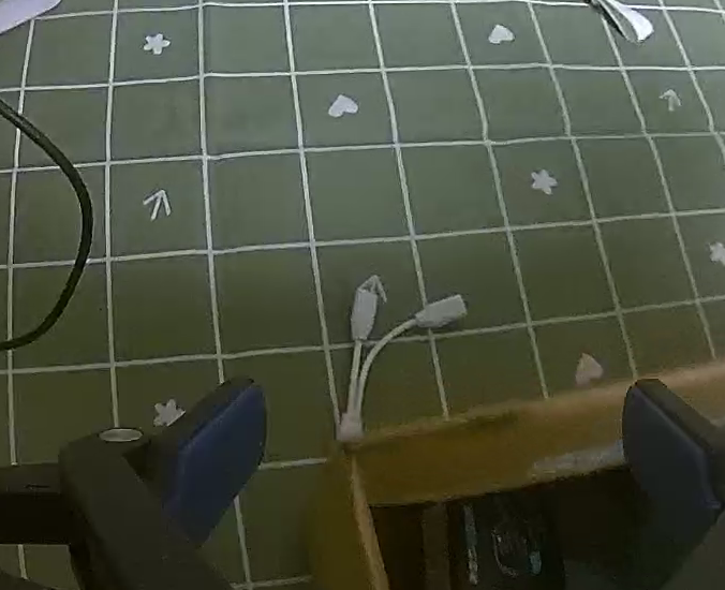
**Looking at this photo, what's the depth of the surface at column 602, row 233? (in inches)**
15.8 inches.

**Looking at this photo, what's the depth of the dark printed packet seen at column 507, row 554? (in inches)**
11.1 inches.

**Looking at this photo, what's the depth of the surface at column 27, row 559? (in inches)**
12.1 inches.

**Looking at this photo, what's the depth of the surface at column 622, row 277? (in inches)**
15.6 inches.

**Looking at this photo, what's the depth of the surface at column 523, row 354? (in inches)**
14.7 inches.

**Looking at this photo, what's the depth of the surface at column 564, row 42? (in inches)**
17.5 inches.

